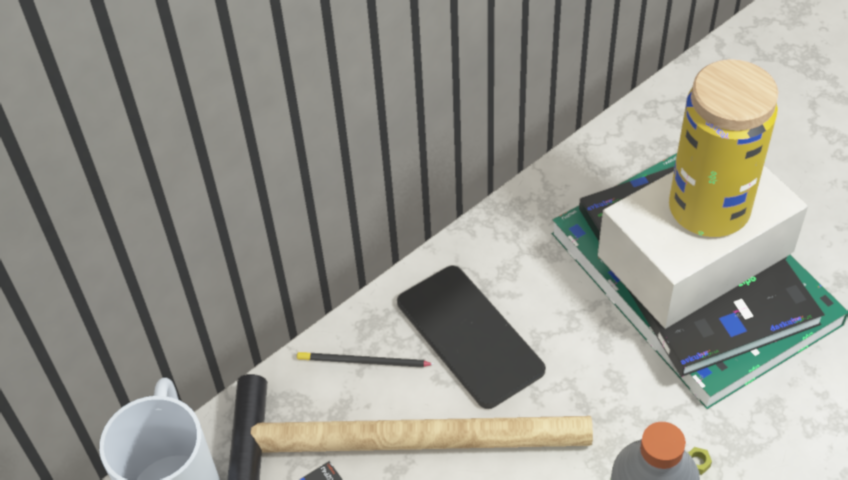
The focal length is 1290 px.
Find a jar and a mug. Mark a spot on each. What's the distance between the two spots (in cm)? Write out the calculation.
Jar: at (723, 147), depth ~ 99.1 cm
Mug: at (156, 440), depth ~ 106.8 cm
Offset in the image plane ~ 51.0 cm
Depth offset = 106.8 - 99.1 = 7.7 cm
Distance = sqrt(offset in the image plane**2 + depth offset**2) = sqrt(51.0**2 + 7.7**2) = 51.6 cm
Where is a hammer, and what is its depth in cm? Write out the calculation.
Location: (382, 432)
Edges: (233, 427), (592, 427)
Span in pixels = 592 - 233 = 359 px
Real span ~ 30.0 cm
Distance = focal length * real span / span in pixels = 1290 * 30.0 / 359 = 107.8 cm
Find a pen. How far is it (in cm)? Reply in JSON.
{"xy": [363, 359], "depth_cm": 114.2}
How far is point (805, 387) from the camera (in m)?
1.115
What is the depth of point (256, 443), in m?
1.077
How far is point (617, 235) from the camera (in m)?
1.108
